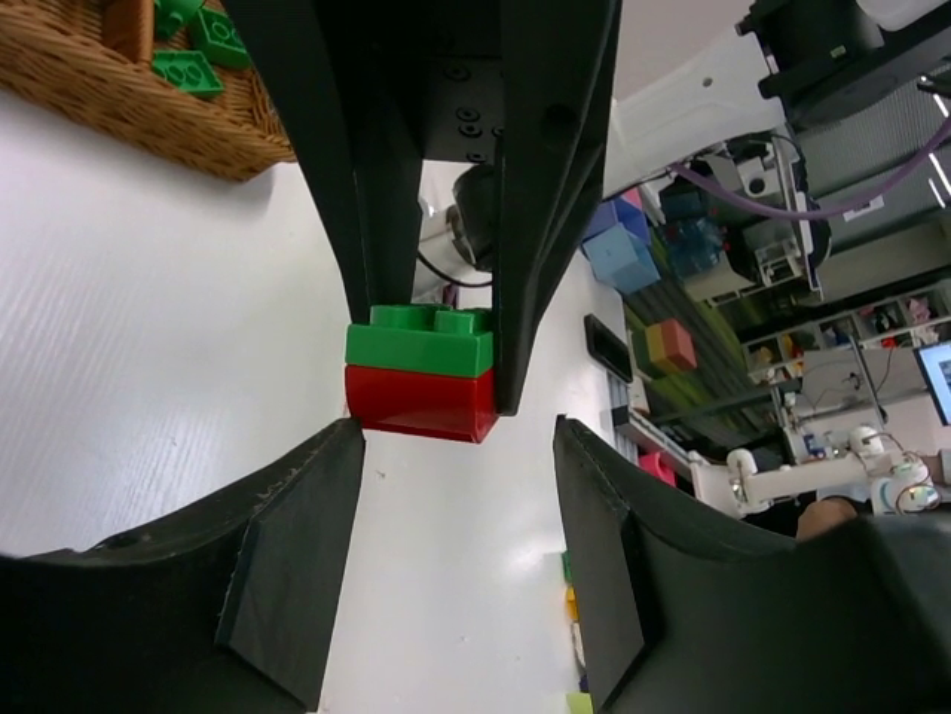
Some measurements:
If a person has spotted the dark green lego near (213, 33), is looking rightward in the picture the right advice for finding the red lego near (404, 402)?
yes

If you cut out the dark green lego near (213, 33) and the green brick near (410, 338) and pasted them in a row keeping their left-to-right order, which would be leftmost, the dark green lego near (213, 33) or the green brick near (410, 338)?
the dark green lego

If the items were listed from top to bottom as they appear in the image, would the dark green lego near (213, 33) come after the green brick near (410, 338)?
no

After a quarter turn clockwise of the image, which of the red lego near (404, 402) or the dark green lego near (213, 33) lies closer to the right edge?
the dark green lego

Moving straight at a fixed speed, which of the dark green lego near (213, 33) or the green brick near (410, 338) would take the camera fewer seconds to touch?
the green brick

